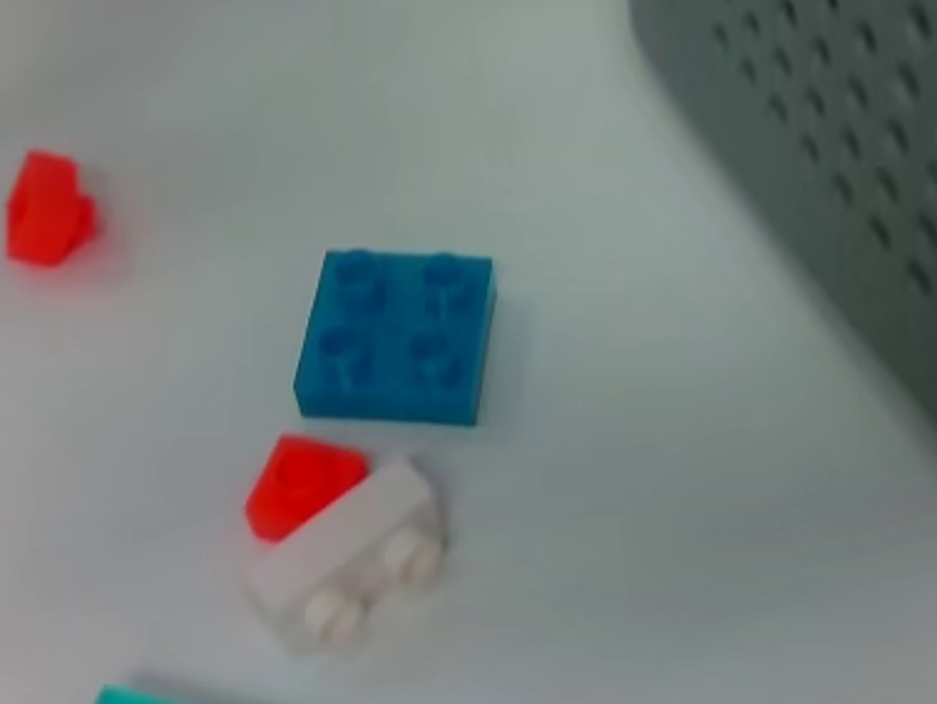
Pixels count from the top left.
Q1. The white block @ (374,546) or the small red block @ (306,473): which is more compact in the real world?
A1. The small red block.

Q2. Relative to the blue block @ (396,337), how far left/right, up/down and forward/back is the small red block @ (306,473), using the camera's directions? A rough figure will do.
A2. Left by 1 centimetre, down by 2 centimetres, back by 2 centimetres.

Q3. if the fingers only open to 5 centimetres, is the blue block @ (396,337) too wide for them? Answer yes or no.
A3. No.

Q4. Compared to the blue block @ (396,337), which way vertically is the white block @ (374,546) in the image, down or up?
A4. Down.

